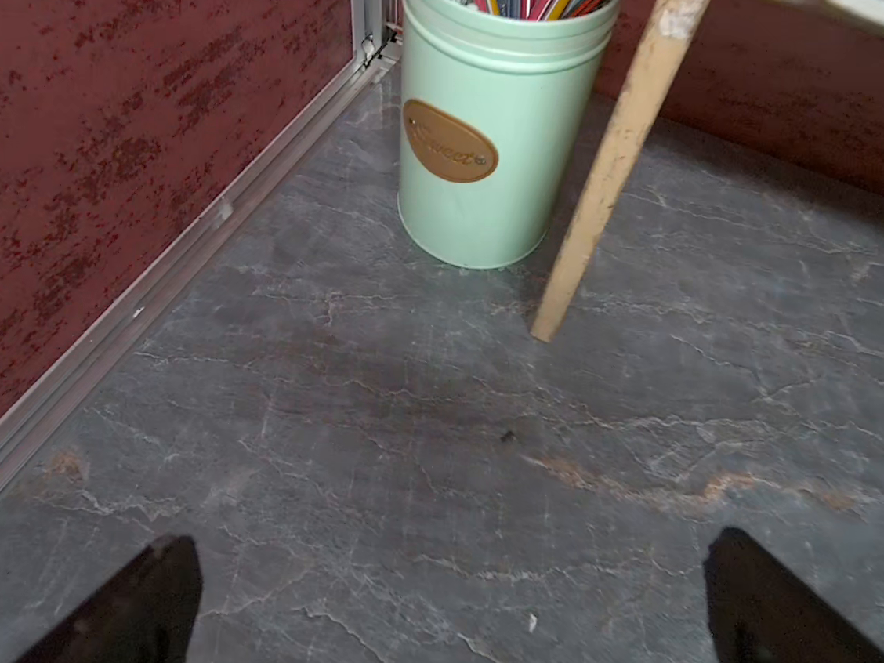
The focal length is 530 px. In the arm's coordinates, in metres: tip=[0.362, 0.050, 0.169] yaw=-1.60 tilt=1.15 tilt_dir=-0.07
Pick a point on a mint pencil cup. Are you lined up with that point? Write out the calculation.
Mint pencil cup: pixel (495, 117)
Spot straight below the gripper: (410, 645)
Error right in the picture ≈ 0.027 m
Error up in the picture ≈ 0.184 m
Picture right, in the arm's axes = (cos(yaw), sin(yaw)) = (cos(-1.60), sin(-1.60)) = (-0.029, -1.000)
Picture up, in the arm's axes = (-sin(yaw), cos(yaw)) = (1.000, -0.029)
Move = error right · picture right + error up · picture up = 0.027 · (-0.029, -1.000) + 0.184 · (1.000, -0.029) = (0.183, -0.032) m
New position = tip + move = (0.362, 0.050) + (0.183, -0.032) = (0.545, 0.018) m
Distance to move = √(0.183² + (-0.032)²) = 0.186 m
Lined up (within 0.02 m)? 0.186 ≥ 0.02, so no
